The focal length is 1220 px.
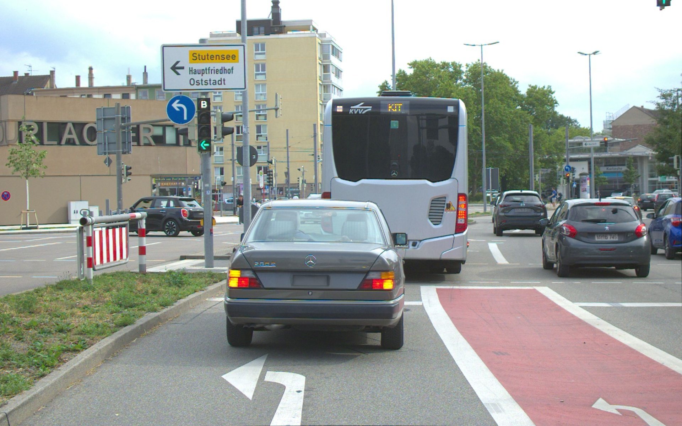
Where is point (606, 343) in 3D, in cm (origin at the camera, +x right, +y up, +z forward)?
(273, -137, 1241)

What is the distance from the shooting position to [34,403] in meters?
8.08

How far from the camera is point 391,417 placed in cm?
836

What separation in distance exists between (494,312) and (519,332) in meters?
2.16

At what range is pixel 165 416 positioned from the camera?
27.2ft

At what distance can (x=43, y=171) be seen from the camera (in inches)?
2495

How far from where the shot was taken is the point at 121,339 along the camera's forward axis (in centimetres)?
1148

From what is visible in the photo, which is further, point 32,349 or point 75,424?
point 32,349

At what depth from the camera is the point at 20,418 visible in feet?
25.2

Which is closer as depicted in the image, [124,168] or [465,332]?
[465,332]

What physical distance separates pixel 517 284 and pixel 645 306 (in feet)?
13.6

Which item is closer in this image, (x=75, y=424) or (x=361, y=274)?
(x=75, y=424)

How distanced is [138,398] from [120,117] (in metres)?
53.1

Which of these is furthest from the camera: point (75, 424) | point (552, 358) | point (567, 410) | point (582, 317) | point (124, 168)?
point (124, 168)

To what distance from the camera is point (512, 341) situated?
499 inches

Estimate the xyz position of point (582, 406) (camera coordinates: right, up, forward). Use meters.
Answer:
(1.76, -1.42, 8.77)

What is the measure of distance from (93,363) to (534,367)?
3.83 m

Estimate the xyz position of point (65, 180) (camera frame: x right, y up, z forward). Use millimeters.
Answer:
(-16123, 1653, 71935)

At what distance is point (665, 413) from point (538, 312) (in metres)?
7.27

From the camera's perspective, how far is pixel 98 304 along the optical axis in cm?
1506

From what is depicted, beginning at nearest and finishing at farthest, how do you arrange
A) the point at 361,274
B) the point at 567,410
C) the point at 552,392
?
1. the point at 567,410
2. the point at 552,392
3. the point at 361,274

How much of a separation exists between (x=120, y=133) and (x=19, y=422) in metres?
54.2

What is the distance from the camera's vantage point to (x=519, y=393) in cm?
938
